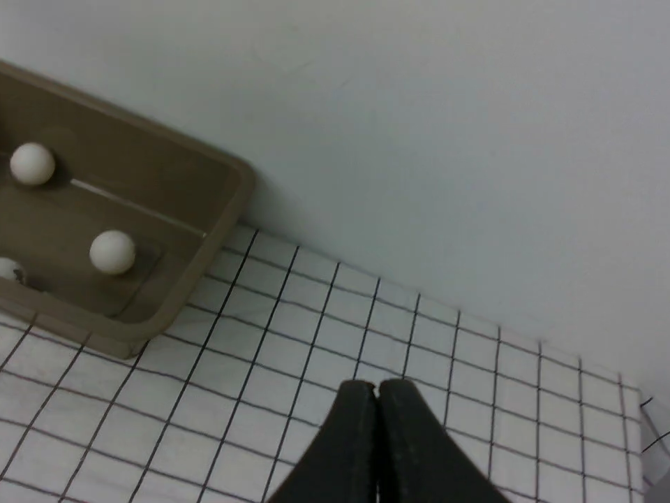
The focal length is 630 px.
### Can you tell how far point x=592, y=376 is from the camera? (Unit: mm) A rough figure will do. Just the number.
712

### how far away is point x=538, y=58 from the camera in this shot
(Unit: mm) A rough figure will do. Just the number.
488

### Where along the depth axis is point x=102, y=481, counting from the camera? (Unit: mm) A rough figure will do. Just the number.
498

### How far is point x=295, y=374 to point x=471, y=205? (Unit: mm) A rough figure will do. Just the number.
234

